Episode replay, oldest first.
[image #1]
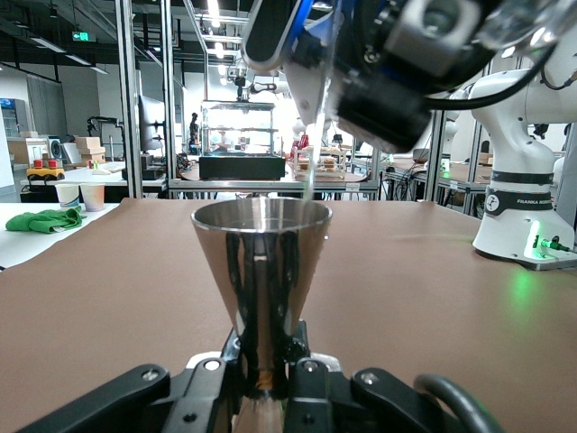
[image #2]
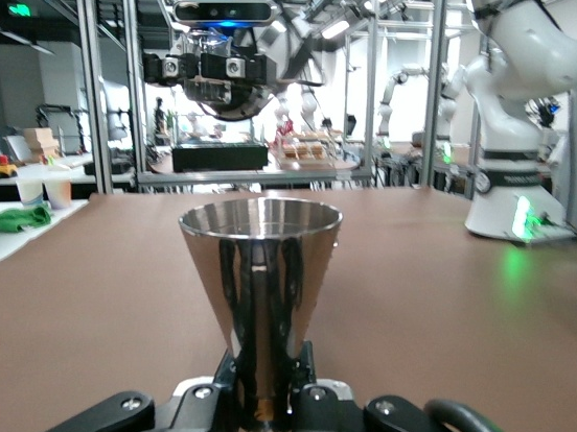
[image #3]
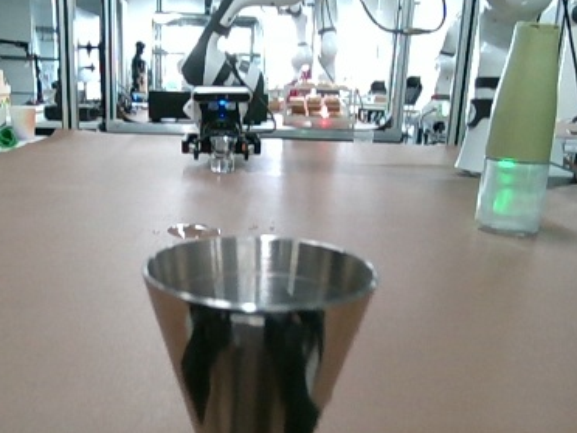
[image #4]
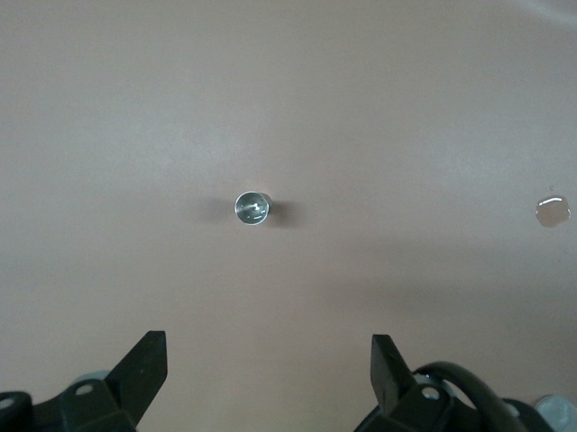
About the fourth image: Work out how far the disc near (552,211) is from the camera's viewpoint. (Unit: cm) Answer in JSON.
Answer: {"answer_cm": 60.8}
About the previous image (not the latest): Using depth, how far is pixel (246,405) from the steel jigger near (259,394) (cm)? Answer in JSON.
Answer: {"answer_cm": 0.4}
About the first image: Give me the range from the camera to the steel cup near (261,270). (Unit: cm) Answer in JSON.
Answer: {"answer_cm": 10.7}
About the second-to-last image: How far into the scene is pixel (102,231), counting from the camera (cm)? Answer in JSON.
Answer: {"answer_cm": 61.8}
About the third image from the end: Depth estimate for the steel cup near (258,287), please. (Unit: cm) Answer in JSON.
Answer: {"answer_cm": 10.6}
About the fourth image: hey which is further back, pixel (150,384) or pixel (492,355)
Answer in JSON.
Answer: {"answer": "pixel (492,355)"}
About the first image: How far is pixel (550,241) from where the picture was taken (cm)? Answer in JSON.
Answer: {"answer_cm": 72.0}
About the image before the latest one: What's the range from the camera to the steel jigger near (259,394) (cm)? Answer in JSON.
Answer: {"answer_cm": 11.2}
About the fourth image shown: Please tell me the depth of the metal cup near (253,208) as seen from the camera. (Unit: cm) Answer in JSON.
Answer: {"answer_cm": 56.1}
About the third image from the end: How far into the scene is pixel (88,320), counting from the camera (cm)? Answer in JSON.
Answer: {"answer_cm": 50.9}
